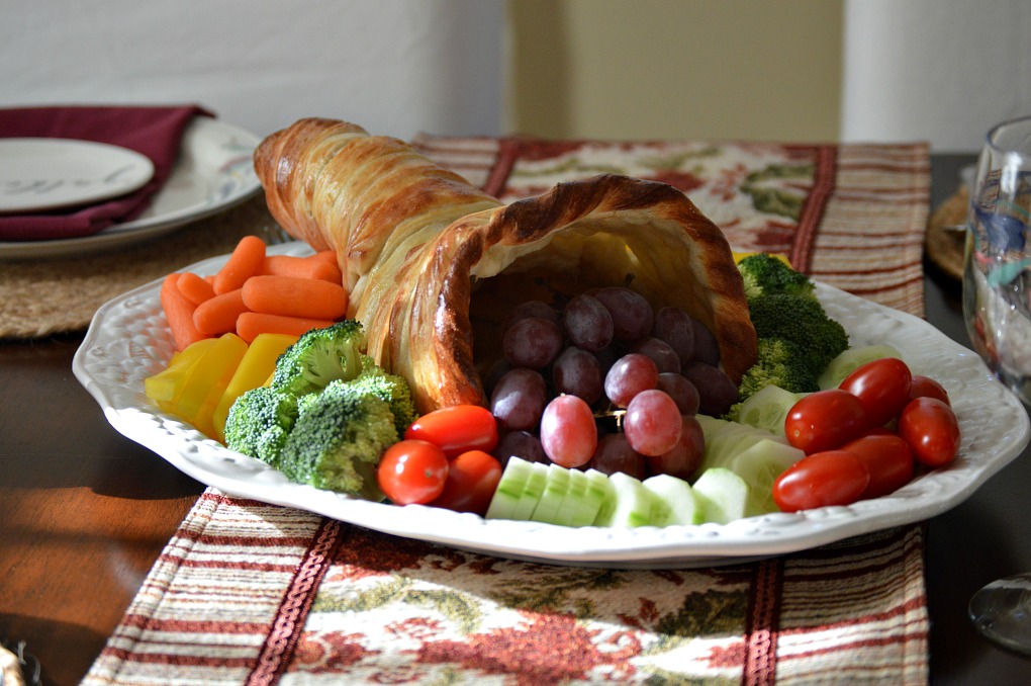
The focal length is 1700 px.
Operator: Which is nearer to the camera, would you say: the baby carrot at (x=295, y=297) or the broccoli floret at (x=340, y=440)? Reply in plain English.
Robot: The broccoli floret is in front.
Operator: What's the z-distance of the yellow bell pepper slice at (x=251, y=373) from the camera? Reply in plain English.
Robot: About 29.6 in.
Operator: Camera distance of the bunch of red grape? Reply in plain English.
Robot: The camera is 27.1 in from the bunch of red grape.
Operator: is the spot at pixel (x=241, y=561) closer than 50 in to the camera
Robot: Yes.
